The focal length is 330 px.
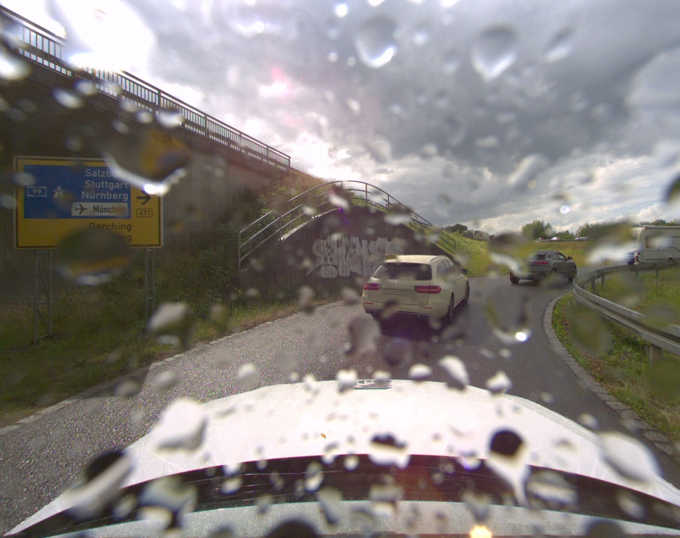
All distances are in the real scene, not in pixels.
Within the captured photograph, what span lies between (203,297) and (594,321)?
9.99 metres

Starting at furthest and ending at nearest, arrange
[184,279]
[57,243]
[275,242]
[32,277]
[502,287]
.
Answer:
[32,277] > [502,287] > [275,242] > [184,279] > [57,243]

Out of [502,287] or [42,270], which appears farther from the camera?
[42,270]

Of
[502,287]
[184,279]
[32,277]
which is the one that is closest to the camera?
[184,279]

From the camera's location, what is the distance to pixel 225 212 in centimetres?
1545

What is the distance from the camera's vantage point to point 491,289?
12.5 metres

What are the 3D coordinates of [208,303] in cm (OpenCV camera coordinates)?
(-367, 93, 948)

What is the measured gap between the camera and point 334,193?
15.3 metres

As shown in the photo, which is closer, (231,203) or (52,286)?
(52,286)

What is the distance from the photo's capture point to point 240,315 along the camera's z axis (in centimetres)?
845

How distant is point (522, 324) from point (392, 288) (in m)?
2.99

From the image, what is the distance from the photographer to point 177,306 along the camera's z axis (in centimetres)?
911

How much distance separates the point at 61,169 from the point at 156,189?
1.77 m

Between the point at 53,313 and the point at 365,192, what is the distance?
1223cm

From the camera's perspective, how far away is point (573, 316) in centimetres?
690

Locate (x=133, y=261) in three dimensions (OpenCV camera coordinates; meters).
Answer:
(-6.31, -0.24, 10.49)

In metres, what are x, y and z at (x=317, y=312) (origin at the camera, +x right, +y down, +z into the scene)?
(-0.54, 1.11, 8.64)

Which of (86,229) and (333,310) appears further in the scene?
(333,310)

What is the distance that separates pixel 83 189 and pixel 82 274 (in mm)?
7695

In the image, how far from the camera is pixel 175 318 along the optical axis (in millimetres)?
8602

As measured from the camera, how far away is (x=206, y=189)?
47.6ft

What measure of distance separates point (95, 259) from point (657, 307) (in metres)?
18.4

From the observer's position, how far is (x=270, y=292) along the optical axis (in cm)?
1023
